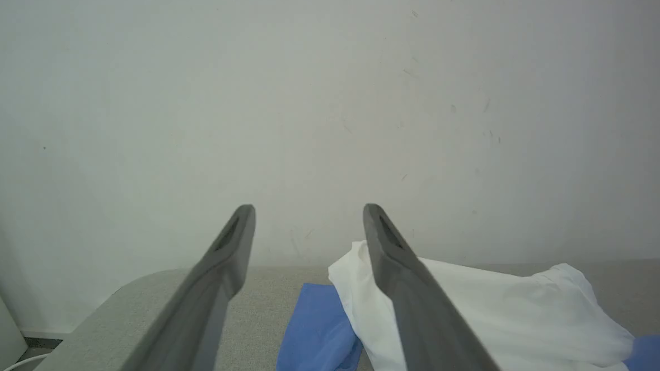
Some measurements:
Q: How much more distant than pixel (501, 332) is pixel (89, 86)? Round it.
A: Close to 19 cm.
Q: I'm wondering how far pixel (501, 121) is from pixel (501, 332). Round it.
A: That's roughly 39 cm.
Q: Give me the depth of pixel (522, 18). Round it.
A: It's about 47 cm away.
